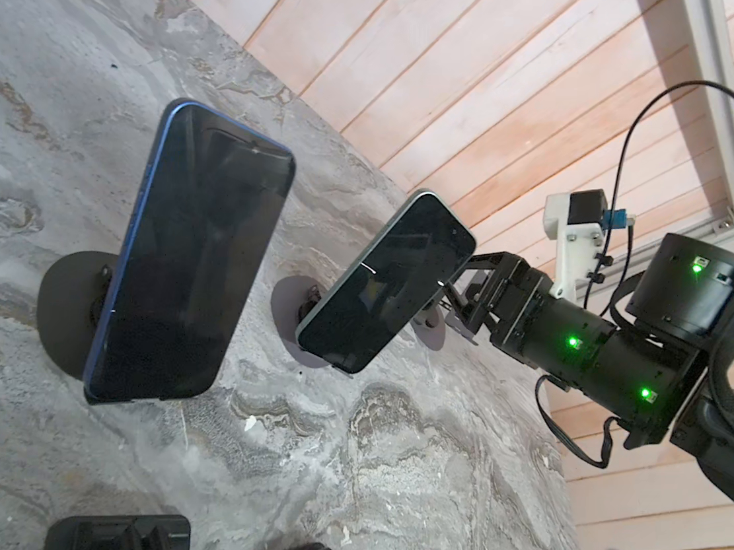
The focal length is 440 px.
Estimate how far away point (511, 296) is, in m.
0.34
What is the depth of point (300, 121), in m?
0.49
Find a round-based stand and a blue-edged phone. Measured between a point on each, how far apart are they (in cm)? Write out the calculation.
Round-based stand: at (75, 280), depth ≈ 26.0 cm
Blue-edged phone: at (217, 173), depth ≈ 20.5 cm
Difference across the image ≈ 11.0 cm
Depth difference = 26.0 - 20.5 = 5.5 cm
Distance = sqrt(difference across the image^2 + depth difference^2) = sqrt(11.0^2 + 5.5^2) = 12.3 cm
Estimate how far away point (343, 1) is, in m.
0.45
